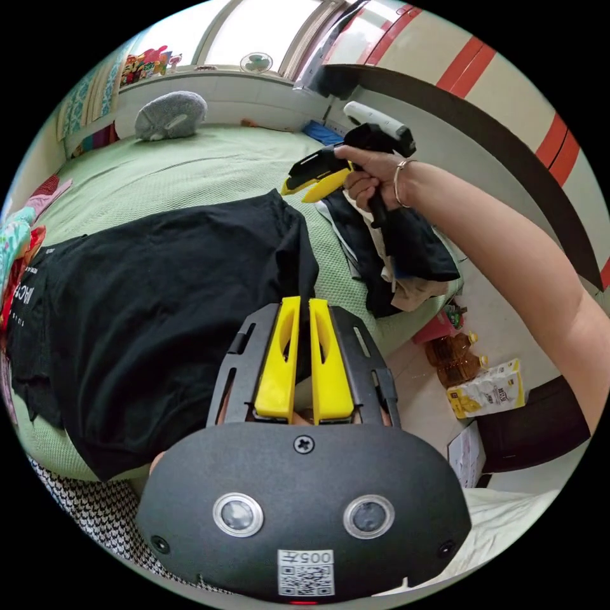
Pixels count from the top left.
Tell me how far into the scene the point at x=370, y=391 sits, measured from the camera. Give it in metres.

0.068

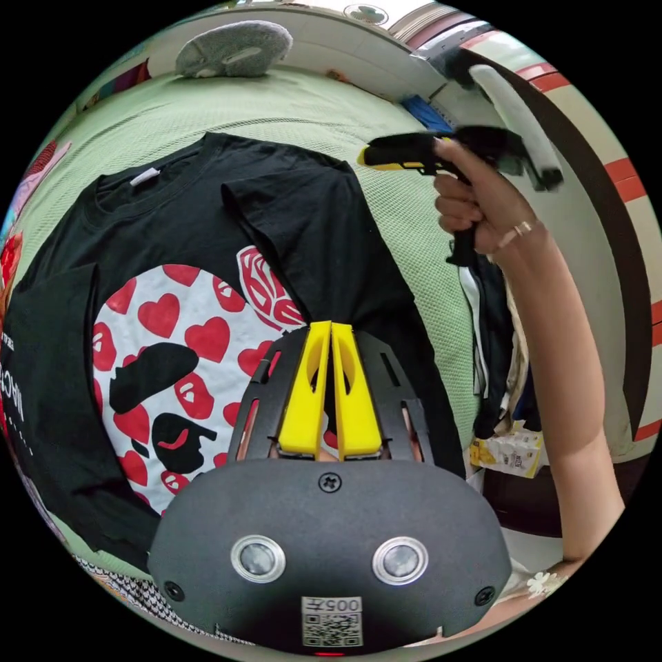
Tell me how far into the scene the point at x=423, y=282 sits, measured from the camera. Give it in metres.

0.276

